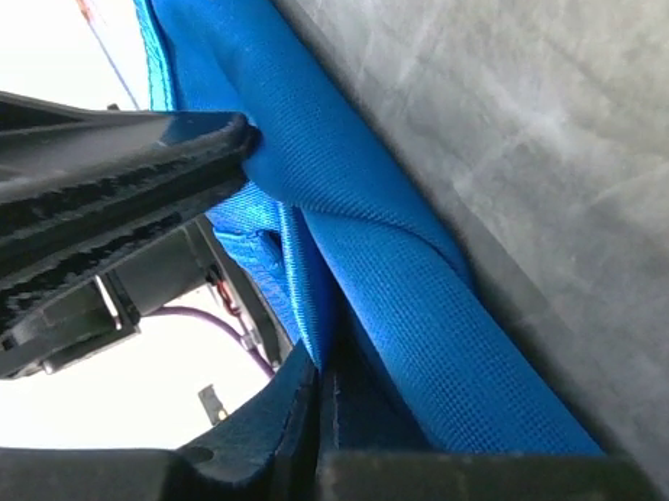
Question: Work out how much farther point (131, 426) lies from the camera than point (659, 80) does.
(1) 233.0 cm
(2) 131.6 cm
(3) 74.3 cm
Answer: (1)

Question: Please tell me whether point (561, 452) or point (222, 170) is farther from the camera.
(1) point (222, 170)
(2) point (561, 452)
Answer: (1)

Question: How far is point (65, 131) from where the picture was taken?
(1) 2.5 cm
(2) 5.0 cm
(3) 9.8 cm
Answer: (3)

